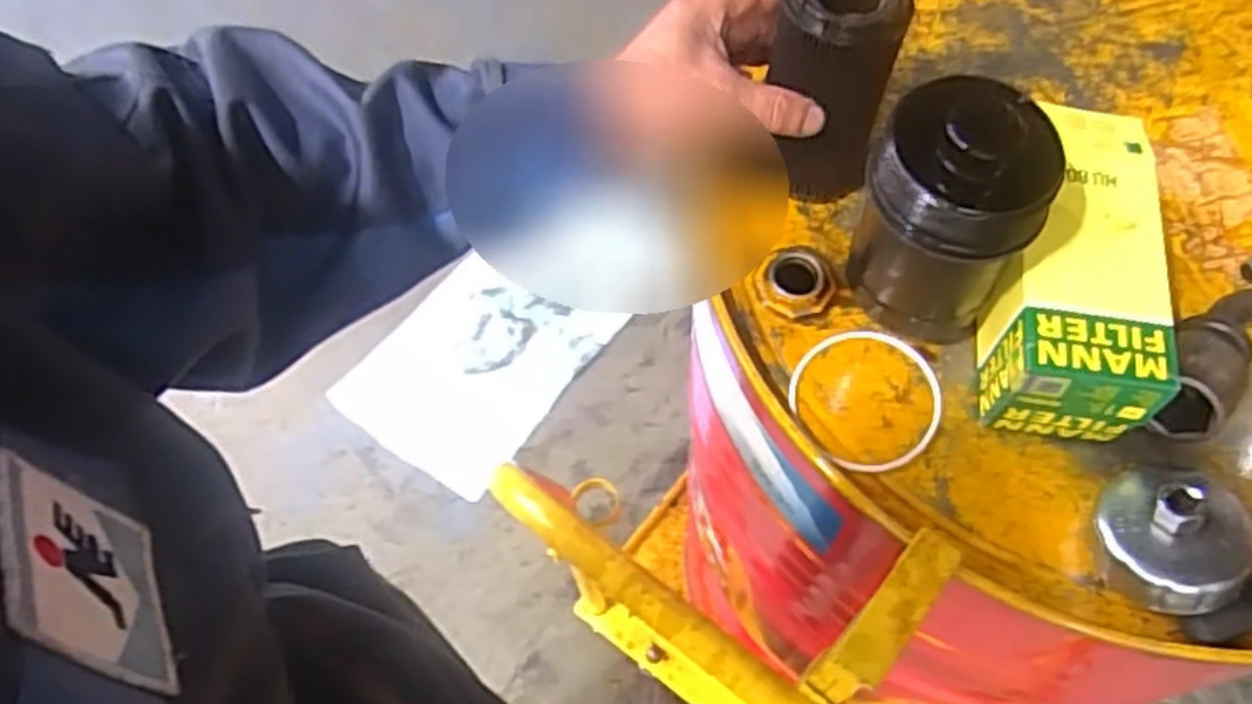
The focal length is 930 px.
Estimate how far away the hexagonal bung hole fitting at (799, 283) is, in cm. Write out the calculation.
Endpoints: (754, 283), (834, 283)
Physical size ≈ 4.8 cm
Apparent size = 834 - 754 = 80 px
Depth = focal length · physical size / apparent size = 930 · 4.8 / 80 = 55.8 cm
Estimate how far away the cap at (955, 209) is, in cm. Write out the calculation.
Endpoints: (1011, 84), (889, 326)
Physical size ≈ 14.5 cm
Apparent size = √((1011 - 889)² + (326 - 84)²) = 271 px
Depth = focal length · physical size / apparent size = 930 · 14.5 / 271 = 49.8 cm
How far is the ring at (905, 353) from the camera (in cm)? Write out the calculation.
Endpoints: (785, 401), (943, 401)
Physical size ≈ 9.0 cm
Apparent size = 943 - 785 = 158 px
Depth = focal length · physical size / apparent size = 930 · 9.0 / 158 = 53.0 cm
